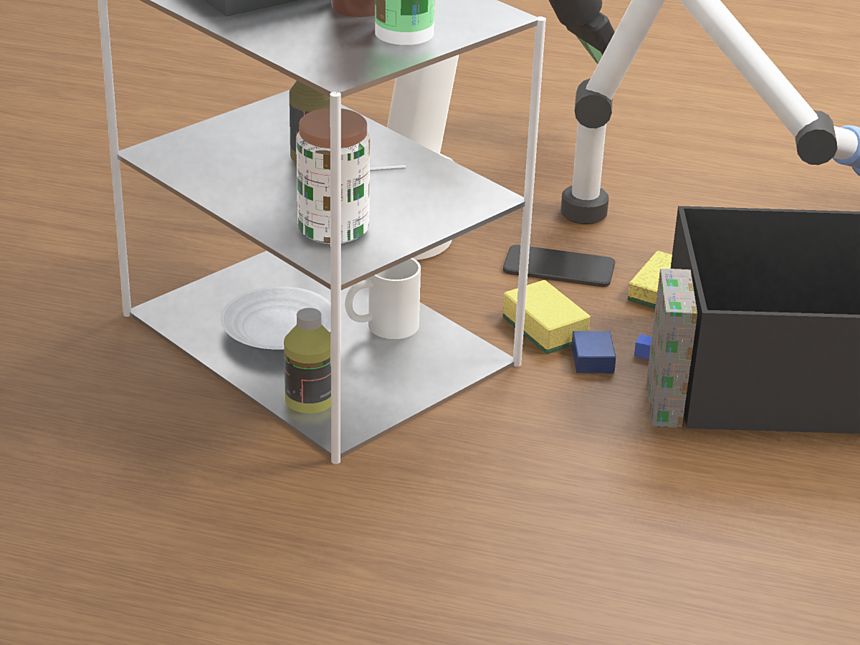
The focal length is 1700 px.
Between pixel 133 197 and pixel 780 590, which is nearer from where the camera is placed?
pixel 780 590

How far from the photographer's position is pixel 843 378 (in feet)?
6.751

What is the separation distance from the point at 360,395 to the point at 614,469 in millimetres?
333

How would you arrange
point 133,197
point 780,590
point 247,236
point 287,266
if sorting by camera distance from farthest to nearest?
point 133,197, point 287,266, point 247,236, point 780,590

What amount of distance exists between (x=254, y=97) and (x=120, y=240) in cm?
70.2

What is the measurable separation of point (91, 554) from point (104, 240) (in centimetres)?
68.8

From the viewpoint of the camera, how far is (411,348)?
221.9cm

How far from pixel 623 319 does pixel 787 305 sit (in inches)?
8.81

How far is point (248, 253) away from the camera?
242.4cm

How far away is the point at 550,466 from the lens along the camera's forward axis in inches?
79.86

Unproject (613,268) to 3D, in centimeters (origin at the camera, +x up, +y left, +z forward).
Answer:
(7.7, -26.1, 240.9)

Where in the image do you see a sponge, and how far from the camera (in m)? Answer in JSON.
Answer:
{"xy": [547, 316], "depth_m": 2.233}

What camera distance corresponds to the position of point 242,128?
2.214 meters

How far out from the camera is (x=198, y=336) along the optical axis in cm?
222.8

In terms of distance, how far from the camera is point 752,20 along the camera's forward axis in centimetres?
319.1

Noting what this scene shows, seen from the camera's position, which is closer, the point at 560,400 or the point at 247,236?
the point at 247,236

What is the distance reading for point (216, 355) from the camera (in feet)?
7.196

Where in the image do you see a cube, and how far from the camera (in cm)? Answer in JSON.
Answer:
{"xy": [643, 346], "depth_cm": 221.9}

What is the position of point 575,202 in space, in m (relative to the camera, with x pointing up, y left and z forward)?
(0.177, -0.215, 2.507)
